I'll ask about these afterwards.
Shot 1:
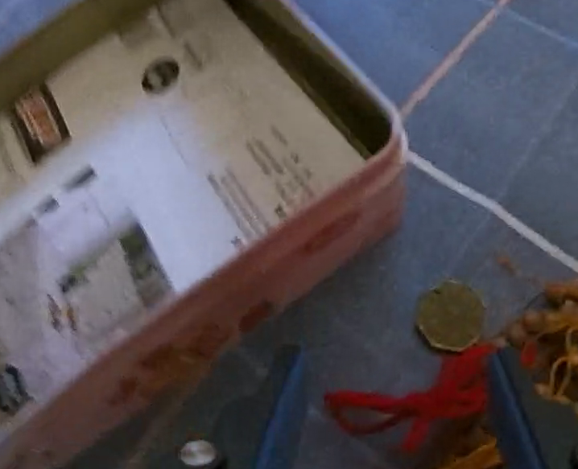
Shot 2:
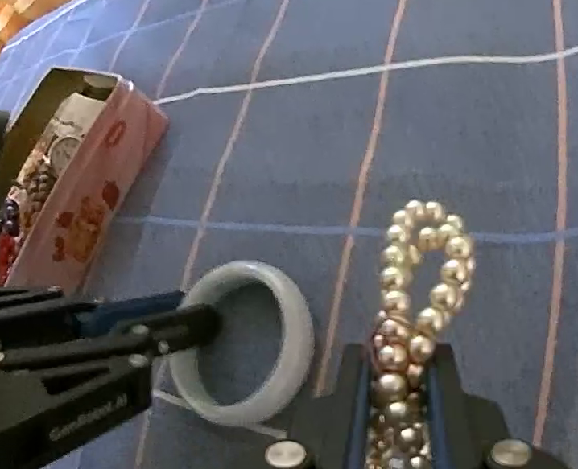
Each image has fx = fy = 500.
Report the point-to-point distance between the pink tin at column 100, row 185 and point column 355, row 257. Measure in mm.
178 mm.
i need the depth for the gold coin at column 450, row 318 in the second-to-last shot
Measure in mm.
150 mm.
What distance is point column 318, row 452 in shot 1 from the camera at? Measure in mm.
143 mm.
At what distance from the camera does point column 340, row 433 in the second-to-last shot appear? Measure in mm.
144 mm.
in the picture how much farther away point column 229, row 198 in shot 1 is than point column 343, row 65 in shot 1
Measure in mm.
42 mm.
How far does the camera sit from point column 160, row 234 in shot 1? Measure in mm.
181 mm.
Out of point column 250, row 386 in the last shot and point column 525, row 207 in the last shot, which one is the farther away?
Point column 250, row 386 in the last shot.
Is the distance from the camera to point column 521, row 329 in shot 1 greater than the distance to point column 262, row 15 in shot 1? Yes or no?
No.
